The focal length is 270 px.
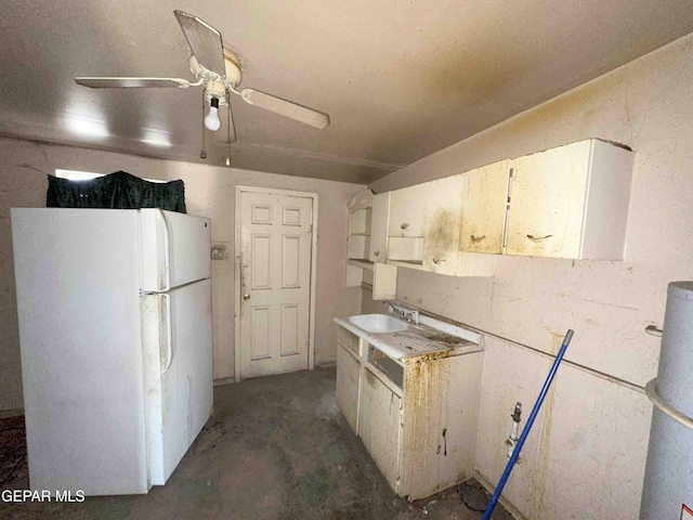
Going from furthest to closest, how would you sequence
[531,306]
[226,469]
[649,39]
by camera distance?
1. [226,469]
2. [531,306]
3. [649,39]

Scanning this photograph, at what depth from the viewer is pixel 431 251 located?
179 centimetres

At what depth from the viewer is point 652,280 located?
109 cm

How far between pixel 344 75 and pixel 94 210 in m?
1.55

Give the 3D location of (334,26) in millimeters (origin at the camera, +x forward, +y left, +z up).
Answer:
(982, 46, 861)

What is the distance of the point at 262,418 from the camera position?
2.43 metres

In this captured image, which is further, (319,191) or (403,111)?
(319,191)

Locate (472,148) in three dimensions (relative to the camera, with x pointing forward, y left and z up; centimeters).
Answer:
(192, -91, 80)

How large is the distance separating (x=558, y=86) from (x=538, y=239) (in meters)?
0.80

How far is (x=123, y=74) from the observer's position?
51.1 inches

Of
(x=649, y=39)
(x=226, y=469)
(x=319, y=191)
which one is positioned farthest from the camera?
(x=319, y=191)

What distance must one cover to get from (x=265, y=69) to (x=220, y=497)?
8.05 feet

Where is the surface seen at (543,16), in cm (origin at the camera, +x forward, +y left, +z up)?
(90, -66, 82)

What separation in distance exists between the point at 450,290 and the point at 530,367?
0.71 meters

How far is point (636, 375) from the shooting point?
1.13 meters

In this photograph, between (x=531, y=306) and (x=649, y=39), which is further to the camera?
(x=531, y=306)

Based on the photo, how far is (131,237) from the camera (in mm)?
1531

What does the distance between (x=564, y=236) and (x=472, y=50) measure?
2.75 ft

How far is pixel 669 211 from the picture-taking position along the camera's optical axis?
1049mm

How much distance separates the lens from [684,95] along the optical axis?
1.01 m

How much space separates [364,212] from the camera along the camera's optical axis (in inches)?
122

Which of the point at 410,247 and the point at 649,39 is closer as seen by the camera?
the point at 649,39

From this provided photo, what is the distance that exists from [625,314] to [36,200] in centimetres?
417
